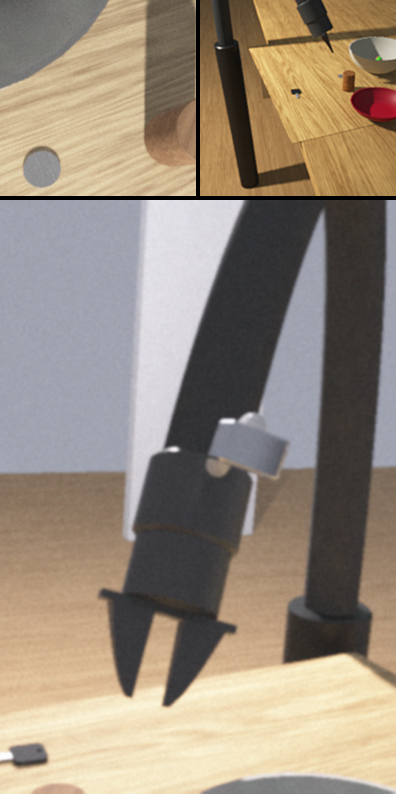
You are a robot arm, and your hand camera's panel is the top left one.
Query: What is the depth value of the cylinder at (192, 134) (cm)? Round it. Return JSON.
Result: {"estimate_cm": 20}
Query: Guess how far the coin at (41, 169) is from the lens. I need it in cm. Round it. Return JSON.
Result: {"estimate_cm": 23}
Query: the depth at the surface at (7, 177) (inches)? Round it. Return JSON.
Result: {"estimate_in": 9}
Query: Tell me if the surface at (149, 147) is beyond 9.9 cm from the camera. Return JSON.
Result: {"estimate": true}
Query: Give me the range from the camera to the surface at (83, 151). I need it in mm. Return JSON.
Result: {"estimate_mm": 240}
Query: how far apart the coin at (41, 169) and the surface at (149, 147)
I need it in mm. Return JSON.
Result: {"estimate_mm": 62}
